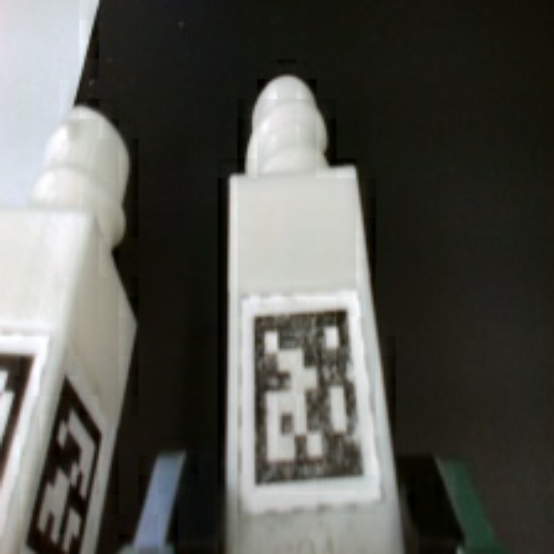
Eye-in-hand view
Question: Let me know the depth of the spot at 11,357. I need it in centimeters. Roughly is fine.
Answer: 7

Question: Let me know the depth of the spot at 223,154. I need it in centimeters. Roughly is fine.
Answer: 13

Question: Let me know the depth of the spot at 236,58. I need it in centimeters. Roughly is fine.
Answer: 15

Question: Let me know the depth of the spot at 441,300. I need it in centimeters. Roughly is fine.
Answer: 11

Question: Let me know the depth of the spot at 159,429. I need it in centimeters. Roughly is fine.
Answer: 10

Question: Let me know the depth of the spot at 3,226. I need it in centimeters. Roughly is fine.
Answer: 8

